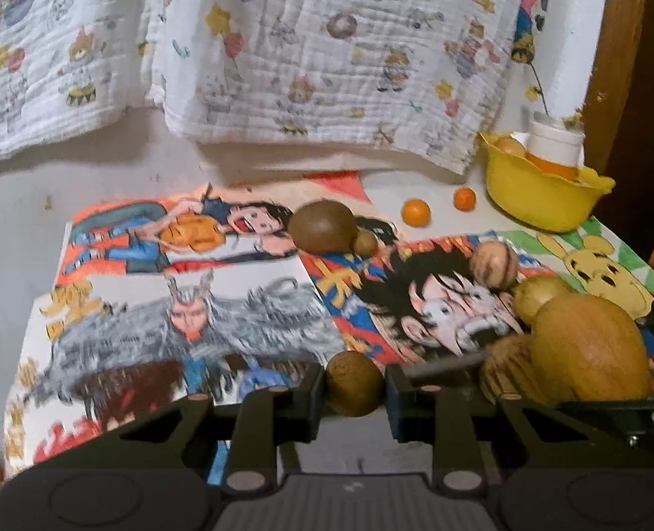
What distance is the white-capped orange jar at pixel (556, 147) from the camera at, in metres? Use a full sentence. The depth of the white-capped orange jar at pixel (556, 147) is 0.42 metres.
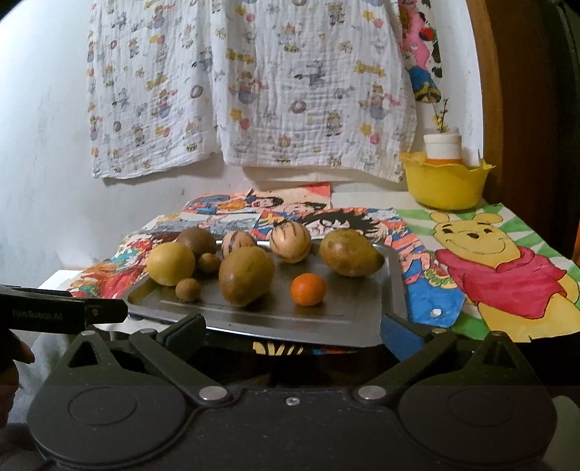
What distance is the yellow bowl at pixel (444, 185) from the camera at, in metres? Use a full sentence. The depth of the yellow bowl at pixel (444, 185) is 0.45 metres.
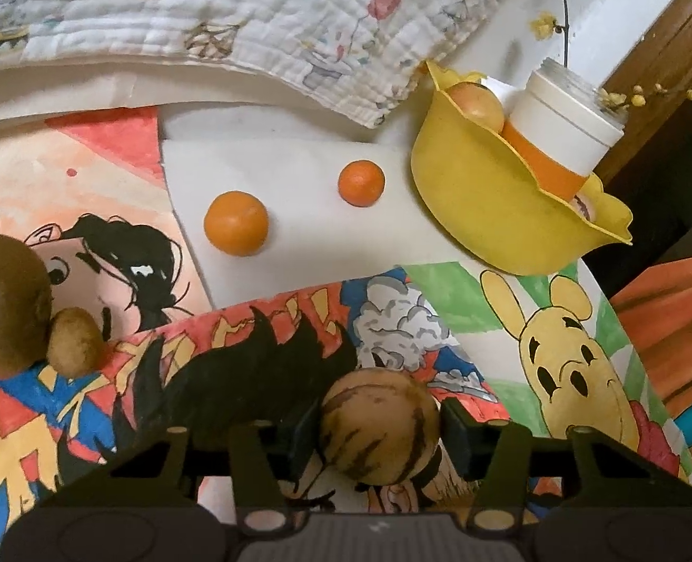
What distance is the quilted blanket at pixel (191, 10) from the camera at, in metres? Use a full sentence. The depth of the quilted blanket at pixel (191, 10) is 0.16 metres.
